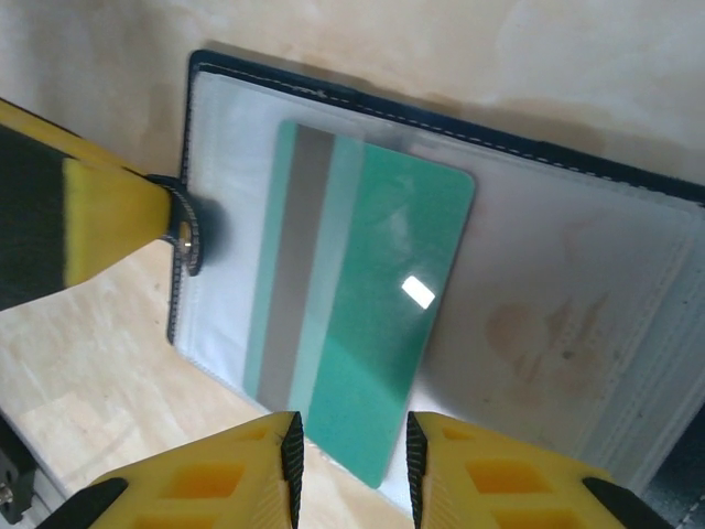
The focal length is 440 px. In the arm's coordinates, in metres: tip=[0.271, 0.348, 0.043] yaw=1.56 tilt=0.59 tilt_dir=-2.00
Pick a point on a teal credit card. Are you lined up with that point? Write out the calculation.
Teal credit card: at (366, 219)
Spot straight below the gripper: (403, 385)
Gap right in the picture ≈ -0.010 m
Gap up in the picture ≈ 0.043 m
Picture right, in the arm's axes = (cos(yaw), sin(yaw)) = (cos(1.56), sin(1.56)) = (0.011, 1.000)
Picture up, in the arm's axes = (-sin(yaw), cos(yaw)) = (-1.000, 0.011)
Move = gap right × picture right + gap up × picture up = -0.010 × (0.011, 1.000) + 0.043 × (-1.000, 0.011) = (-0.043, -0.010) m
Target = tip + move = (0.271, 0.348) + (-0.043, -0.010) = (0.228, 0.338) m
Length of the move = √((-0.043)² + (-0.010)²) = 0.044 m
Lined up (within 0.02 m)? 0.044 ≥ 0.02, so no
